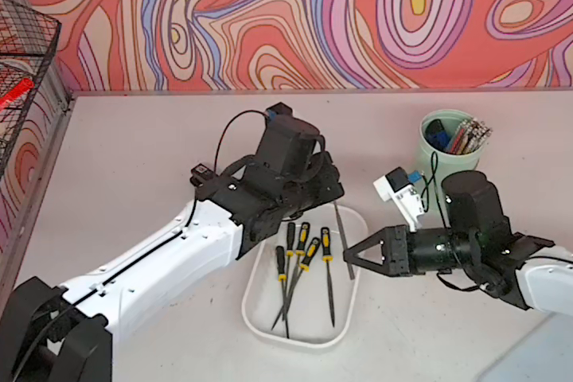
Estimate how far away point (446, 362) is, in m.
0.88
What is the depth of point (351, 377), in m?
0.86
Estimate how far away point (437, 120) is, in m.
1.00
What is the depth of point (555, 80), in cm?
126.4
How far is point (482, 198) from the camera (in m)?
0.70
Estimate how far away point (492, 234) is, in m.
0.71
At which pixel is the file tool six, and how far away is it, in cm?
(305, 266), 96.7 cm
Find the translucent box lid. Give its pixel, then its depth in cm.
(554, 354), 85.3 cm
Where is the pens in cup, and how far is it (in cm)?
(467, 137), 92.0 cm
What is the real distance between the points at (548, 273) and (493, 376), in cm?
30.0
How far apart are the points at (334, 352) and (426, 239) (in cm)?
25.2
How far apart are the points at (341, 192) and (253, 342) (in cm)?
30.0
